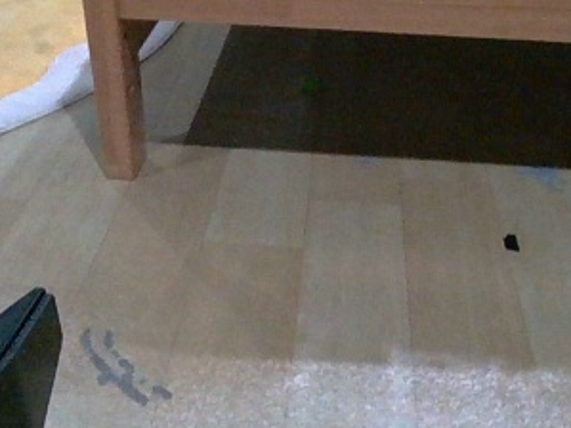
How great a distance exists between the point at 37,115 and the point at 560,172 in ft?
2.569

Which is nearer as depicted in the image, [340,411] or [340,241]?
[340,411]

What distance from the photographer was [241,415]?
729 millimetres

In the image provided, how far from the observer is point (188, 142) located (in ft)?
3.688

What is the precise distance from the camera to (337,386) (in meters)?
0.762

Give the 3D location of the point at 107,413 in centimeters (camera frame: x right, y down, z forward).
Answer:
(-16.6, 18.6, 72.8)

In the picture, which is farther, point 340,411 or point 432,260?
point 432,260

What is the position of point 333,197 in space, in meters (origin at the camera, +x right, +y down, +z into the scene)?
(0.064, -0.023, 1.026)

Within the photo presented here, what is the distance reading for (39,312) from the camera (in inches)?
3.79

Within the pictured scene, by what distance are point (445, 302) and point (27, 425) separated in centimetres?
80.3

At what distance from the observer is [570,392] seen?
0.756 m

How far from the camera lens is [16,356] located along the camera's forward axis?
0.088 m

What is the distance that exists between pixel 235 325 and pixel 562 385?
0.338m

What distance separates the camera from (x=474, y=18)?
2.718 ft

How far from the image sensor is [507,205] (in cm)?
101.8

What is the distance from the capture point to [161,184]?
3.399ft

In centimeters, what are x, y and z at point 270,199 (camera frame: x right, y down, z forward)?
(-2.0, -2.0, 101.7)

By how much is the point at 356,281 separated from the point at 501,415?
229mm

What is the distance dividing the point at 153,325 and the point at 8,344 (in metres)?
0.750

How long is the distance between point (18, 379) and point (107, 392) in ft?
2.273
